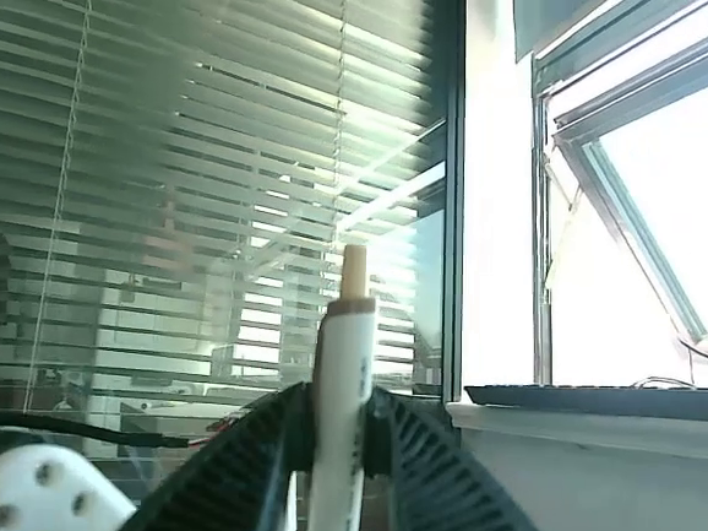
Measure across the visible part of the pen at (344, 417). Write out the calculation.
True size ~ 1.1 cm
Endpoints: (314, 415), (366, 419)
Size in the image = sqrt((366 - 314)**2 + (419 - 415)**2) = 52 px
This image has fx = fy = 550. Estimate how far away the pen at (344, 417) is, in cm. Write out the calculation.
Depth = focal length * true size / size in the image = 550 * 1.1 / 52 = 11.6 cm
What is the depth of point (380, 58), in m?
0.790
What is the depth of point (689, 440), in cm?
44.0
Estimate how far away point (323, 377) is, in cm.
12.0
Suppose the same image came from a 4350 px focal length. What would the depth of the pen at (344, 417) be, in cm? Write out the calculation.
Depth = focal length * true size / size in the image = 4350 * 1.1 / 52 = 92.0 cm
